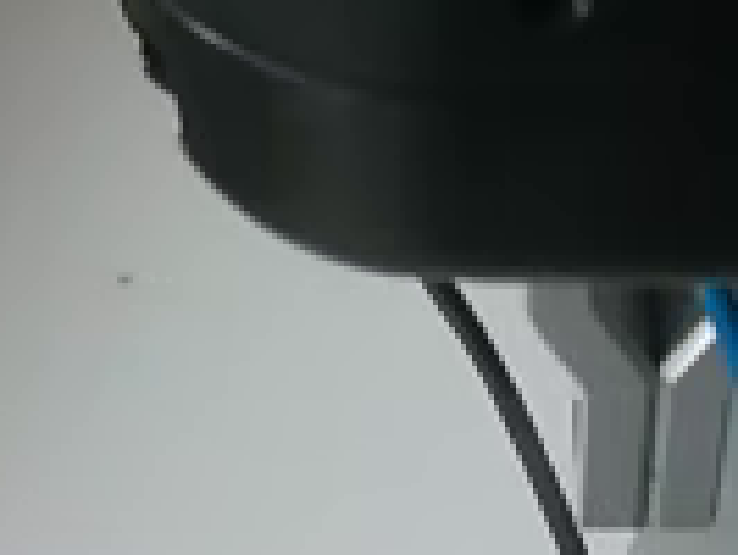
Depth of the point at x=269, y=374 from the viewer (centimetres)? 128.7 centimetres
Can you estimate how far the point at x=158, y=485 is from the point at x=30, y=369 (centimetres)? 20.3 centimetres
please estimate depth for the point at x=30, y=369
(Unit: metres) 1.404 metres
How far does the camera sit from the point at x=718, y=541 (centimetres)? 22.0 centimetres
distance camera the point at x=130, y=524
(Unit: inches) 49.0 inches
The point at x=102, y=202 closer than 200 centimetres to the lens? yes
